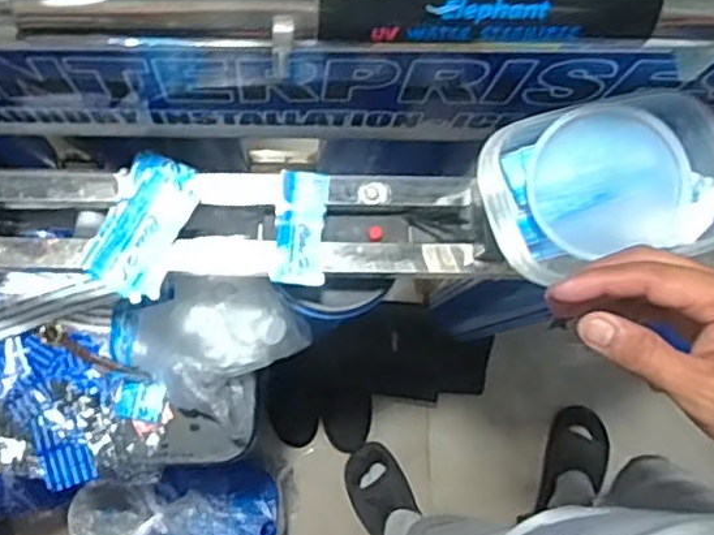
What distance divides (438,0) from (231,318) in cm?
39.6

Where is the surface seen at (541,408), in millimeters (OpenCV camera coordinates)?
(360, 278, 1565)

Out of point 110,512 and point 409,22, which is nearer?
point 409,22

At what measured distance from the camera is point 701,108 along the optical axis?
55.5cm

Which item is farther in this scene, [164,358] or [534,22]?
[164,358]

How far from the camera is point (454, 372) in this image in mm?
1565

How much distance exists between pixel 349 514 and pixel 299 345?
0.837 m

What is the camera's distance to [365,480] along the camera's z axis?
1.540m

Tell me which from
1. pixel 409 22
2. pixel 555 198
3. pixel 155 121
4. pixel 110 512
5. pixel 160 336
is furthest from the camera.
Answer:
pixel 110 512

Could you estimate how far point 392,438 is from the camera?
5.117 feet

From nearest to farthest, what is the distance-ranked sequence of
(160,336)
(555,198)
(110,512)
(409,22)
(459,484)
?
(409,22), (555,198), (160,336), (110,512), (459,484)

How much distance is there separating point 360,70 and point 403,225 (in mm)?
166

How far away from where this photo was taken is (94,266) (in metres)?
0.568

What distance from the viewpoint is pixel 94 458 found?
777 mm

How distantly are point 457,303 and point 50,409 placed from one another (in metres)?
0.923

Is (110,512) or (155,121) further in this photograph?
(110,512)

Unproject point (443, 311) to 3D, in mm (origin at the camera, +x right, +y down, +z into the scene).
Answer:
(167, 87, 1542)

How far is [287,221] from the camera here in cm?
61.2

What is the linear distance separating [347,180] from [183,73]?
0.567 feet

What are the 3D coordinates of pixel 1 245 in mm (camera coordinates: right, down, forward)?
(-293, -18, 580)

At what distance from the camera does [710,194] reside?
0.557 metres

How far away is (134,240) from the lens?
576 mm

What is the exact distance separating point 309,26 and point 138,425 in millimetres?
524
